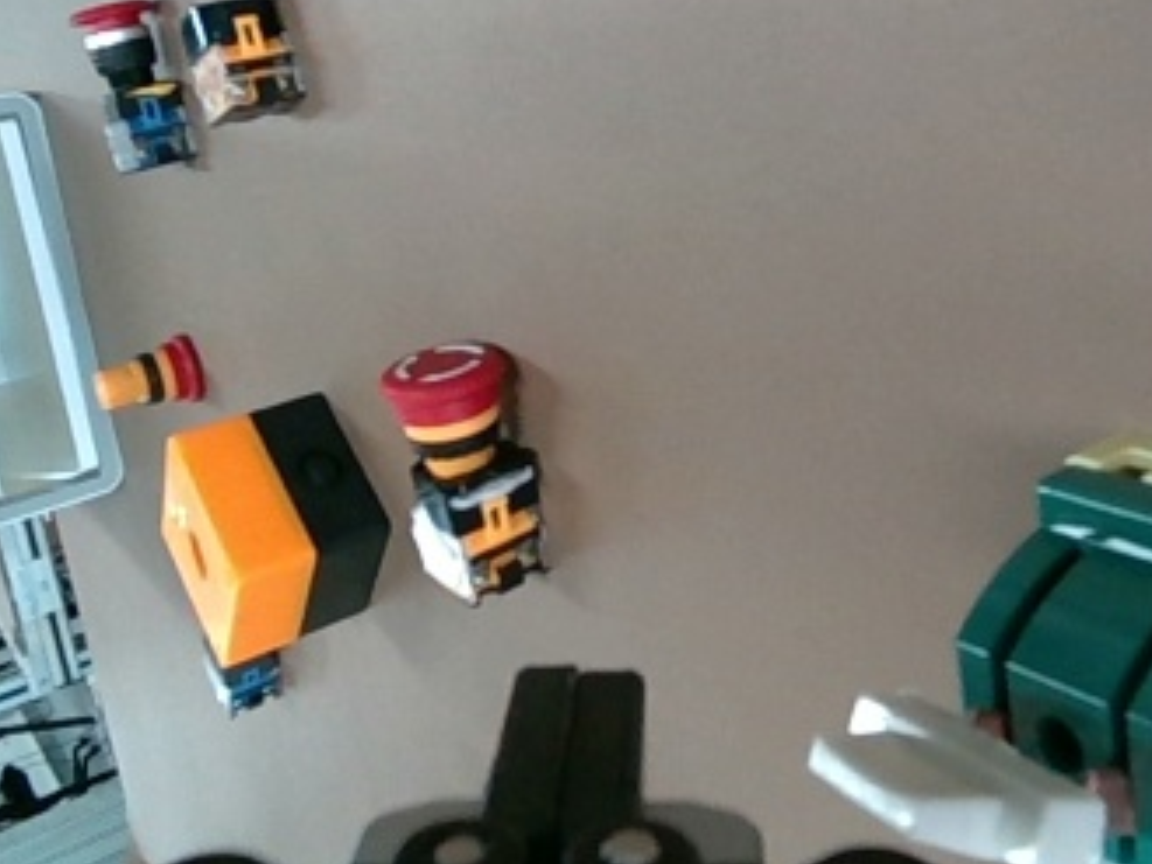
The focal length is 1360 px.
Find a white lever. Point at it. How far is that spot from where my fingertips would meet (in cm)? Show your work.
Where the fingertips would meet: pixel (579, 767), depth ≈ 16.4 cm
White lever: pixel (957, 799), depth ≈ 17.6 cm
Forward = object depth − fingertip depth = 17.6 − 16.4 = 1.2 cm
Right of the fingertips ≈ 4.8 cm
Down from the fingertips ≈ 0.9 cm
Total distance = √(forward² + right² + down²) = √(1.2² + 4.8² + 0.9²) = 5.0 cm
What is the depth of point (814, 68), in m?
0.274
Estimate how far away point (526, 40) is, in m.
0.362
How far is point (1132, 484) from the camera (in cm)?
21.1
